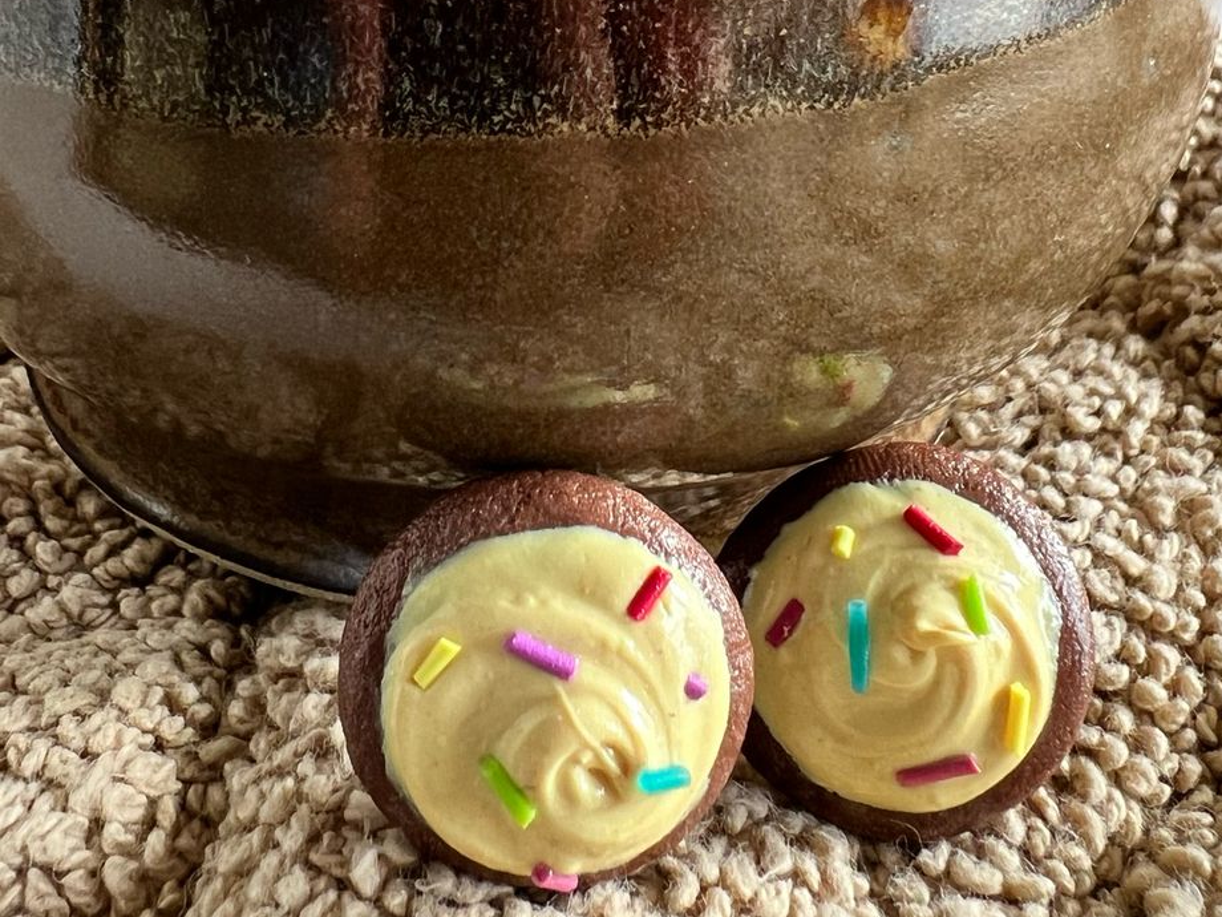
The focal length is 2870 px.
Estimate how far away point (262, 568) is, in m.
0.12
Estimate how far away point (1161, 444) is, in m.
0.14
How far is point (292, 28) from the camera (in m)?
0.10
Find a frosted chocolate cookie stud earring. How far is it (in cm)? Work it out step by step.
Position in the image: (546, 681)
Endpoints: (538, 888), (550, 473)
Apparent size = sqrt((550 - 538)^2 + (888 - 473)^2) = 415 px
Physical size: about 1.5 cm
Distance from the camera = focal length * physical size / apparent size = 2870 * 1.5 / 415 = 10.4 cm
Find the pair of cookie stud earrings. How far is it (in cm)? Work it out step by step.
Position in the image: (705, 658)
Endpoints: (342, 701), (1088, 622)
Apparent size = sqrt((1088 - 342)^2 + (701 - 622)^2) = 750 px
Physical size: about 2.8 cm
Distance from the camera = focal length * physical size / apparent size = 2870 * 2.8 / 750 = 10.7 cm
